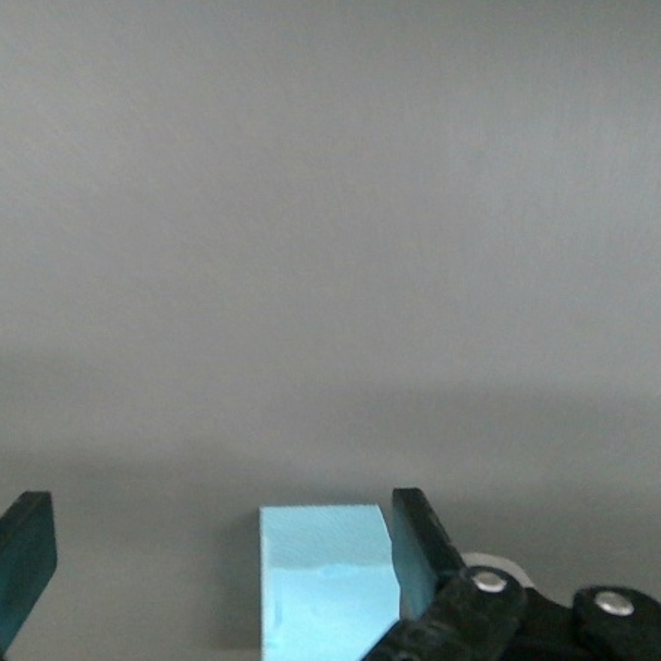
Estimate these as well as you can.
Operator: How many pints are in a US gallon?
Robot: 8 pints
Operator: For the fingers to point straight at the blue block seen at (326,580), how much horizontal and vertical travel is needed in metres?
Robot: right by 0.038 m / down by 0.064 m
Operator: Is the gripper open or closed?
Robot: The gripper is open.
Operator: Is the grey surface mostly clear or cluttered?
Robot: Mostly clear
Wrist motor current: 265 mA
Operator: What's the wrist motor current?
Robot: 265 mA
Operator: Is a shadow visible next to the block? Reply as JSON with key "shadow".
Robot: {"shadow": true}
